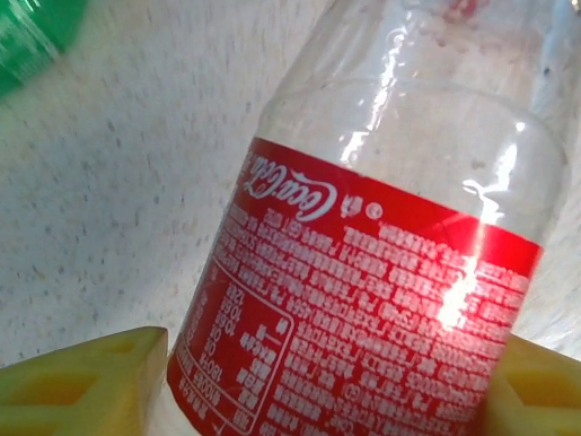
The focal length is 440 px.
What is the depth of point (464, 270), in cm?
5.7
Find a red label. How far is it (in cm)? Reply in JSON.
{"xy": [354, 307], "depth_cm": 5.7}
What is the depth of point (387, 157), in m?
0.061
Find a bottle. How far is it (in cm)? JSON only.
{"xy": [7, 10], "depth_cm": 20.5}
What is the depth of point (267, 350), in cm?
6.0
